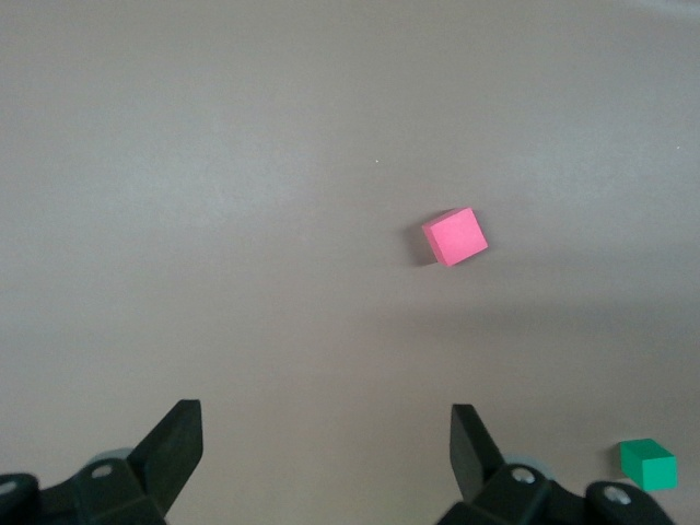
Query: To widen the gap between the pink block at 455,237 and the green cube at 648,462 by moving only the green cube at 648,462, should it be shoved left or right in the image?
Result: Right
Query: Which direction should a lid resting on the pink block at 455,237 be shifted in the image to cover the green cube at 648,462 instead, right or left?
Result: Right
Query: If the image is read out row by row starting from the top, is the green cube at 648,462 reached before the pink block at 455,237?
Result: No
